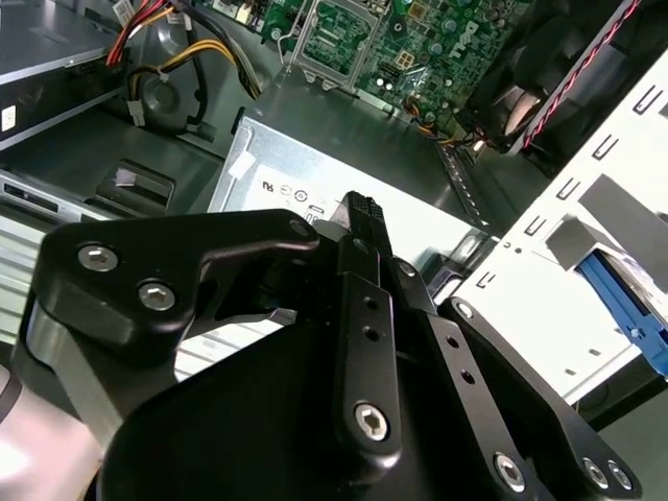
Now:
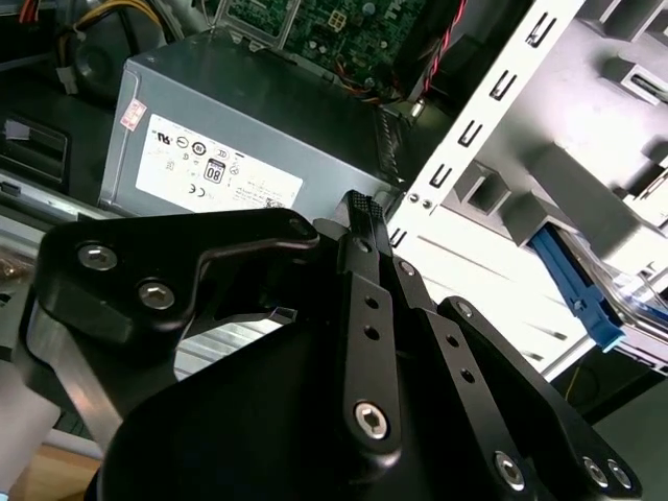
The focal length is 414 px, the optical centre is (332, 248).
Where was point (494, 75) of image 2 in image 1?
[597, 138]
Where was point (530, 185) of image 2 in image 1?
[577, 211]
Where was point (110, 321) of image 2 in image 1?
on the gripper
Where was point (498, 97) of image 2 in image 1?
[599, 157]
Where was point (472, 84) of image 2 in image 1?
[575, 144]
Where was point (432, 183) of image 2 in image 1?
[526, 232]
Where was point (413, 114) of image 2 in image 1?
[475, 148]
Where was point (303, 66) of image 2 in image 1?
[365, 99]
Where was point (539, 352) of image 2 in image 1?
[573, 367]
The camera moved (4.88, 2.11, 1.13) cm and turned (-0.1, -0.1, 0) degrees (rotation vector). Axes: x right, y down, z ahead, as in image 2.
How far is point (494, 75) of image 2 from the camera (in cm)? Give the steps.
In image 1: (597, 138)
Lens distortion: small
With the camera's turn undone = (597, 138) rotated by (0.1, 0.1, 0) degrees = (598, 137)
Shift in x = 598 - 494 = 104 px
Pixels from centre = 598 - 332 = 266 px
Depth = (focal length · move right - pixels from centre · move ahead) / shift = (414 · 4.88 - 266 · 1.13) / 104 = (2020.32 - 300.58) / 104 = 1719.74 / 104 = 16.5 cm
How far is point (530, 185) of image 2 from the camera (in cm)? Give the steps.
In image 1: (577, 211)
Lens distortion: small
With the camera's turn undone = (577, 211) rotated by (0.1, 0.1, 0) degrees = (578, 210)
Shift in x = 578 - 530 = 48 px
Pixels from centre = 578 - 332 = 246 px
Depth = (focal length · move right - pixels from centre · move ahead) / shift = (414 · 4.88 - 246 · 1.13) / 48 = (2020.32 - 277.98) / 48 = 1742.34 / 48 = 36.3 cm
